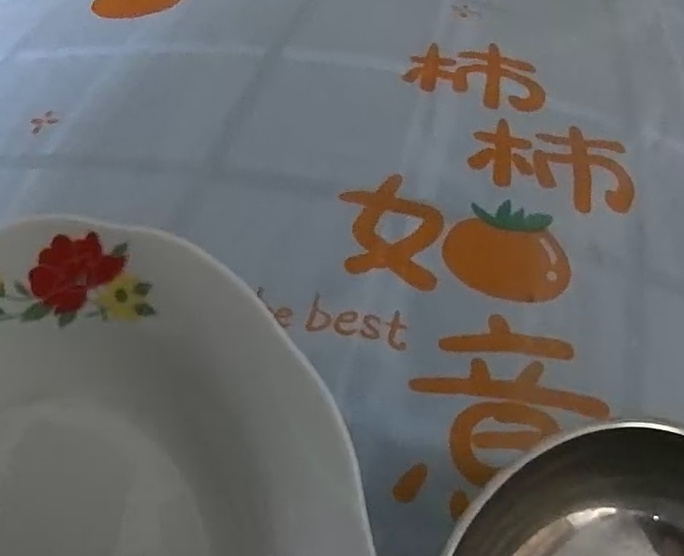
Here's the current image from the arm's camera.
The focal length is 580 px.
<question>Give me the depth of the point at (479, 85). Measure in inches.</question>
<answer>12 inches, roughly.</answer>
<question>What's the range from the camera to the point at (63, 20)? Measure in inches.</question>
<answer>Depth: 15 inches.</answer>
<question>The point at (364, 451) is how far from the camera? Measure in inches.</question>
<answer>That's 8 inches.</answer>
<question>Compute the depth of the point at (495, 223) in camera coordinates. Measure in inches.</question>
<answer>Roughly 10 inches from the viewpoint.</answer>
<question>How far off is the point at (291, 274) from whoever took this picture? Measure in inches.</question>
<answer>Maybe 9 inches.</answer>
